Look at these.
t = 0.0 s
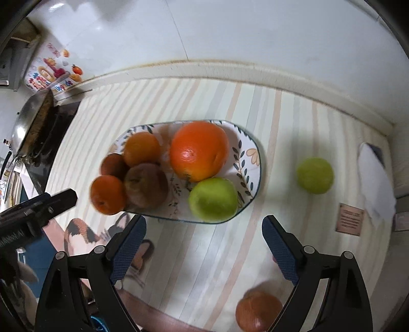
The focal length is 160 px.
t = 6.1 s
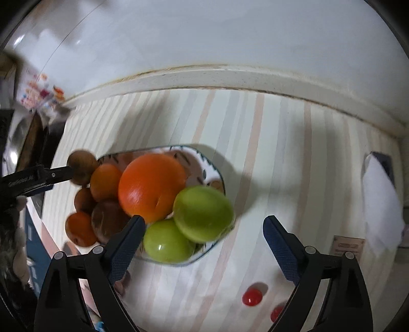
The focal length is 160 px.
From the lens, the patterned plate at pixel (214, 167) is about 18.4 centimeters away.
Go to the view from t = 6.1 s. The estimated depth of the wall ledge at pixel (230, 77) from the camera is 22.0 centimeters.
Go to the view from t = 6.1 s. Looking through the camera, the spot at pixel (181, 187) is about 16.7 centimeters away.
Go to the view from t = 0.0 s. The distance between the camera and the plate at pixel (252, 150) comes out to 21.7 centimeters.
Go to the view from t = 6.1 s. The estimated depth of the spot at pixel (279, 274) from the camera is 15.5 centimeters.
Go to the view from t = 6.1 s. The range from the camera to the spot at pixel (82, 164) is 19.5 centimeters.
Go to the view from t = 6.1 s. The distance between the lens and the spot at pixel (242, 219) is 18.8 centimeters.
